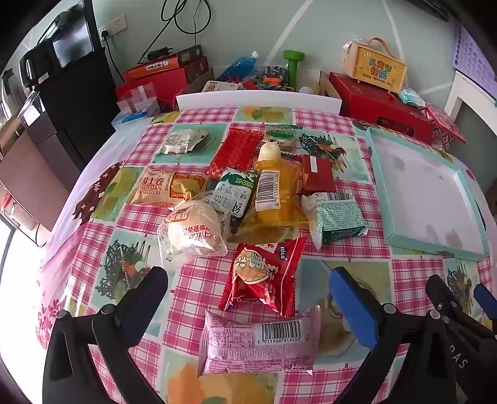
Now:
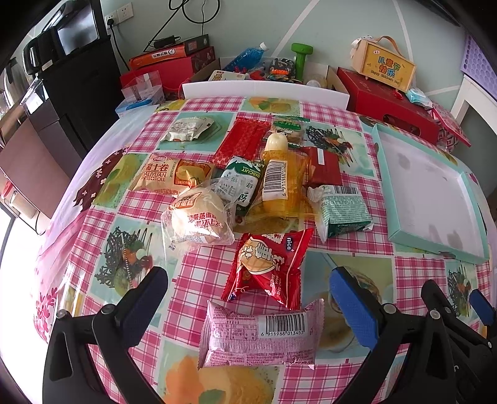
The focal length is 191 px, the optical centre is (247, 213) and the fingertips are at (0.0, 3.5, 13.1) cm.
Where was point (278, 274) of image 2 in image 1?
[272, 283]
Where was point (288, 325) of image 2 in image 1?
[284, 332]
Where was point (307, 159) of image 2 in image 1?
[300, 168]
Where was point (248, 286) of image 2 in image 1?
[244, 295]
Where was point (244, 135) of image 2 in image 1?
[238, 146]
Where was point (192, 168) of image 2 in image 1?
[187, 181]
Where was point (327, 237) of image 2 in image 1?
[321, 244]
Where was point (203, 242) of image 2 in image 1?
[198, 253]
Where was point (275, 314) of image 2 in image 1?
[271, 322]
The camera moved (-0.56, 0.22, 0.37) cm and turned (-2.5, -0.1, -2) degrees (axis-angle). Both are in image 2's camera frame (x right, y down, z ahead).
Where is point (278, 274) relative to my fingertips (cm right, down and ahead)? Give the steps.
Match in image 1: (272, 283)
Lens distortion: small
Corrected for the turn = (272, 283) rotated by (2.5, 0.1, 2) degrees = (270, 275)
Parallax in x = 270 − 278 = -8 px, too small to triangulate
Depth by eye ≈ 14.0 cm
Right of the camera ≈ 2.4 cm
Down from the camera ≈ 4.7 cm
Offset = (right, down, depth) − fingertips = (2.4, 4.7, 14.0) − (0.0, 3.5, 13.1) = (2.4, 1.2, 0.9) cm
Between the fingers? maybe
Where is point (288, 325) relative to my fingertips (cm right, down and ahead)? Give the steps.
Match in image 1: (284, 332)
Lens distortion: too large to triangulate
Depth by eye ≈ 13.0 cm
Right of the camera ≈ 3.2 cm
Down from the camera ≈ 8.8 cm
Offset = (right, down, depth) − fingertips = (3.2, 8.8, 13.0) − (0.0, 3.5, 13.1) = (3.2, 5.3, -0.1) cm
Between the fingers? no
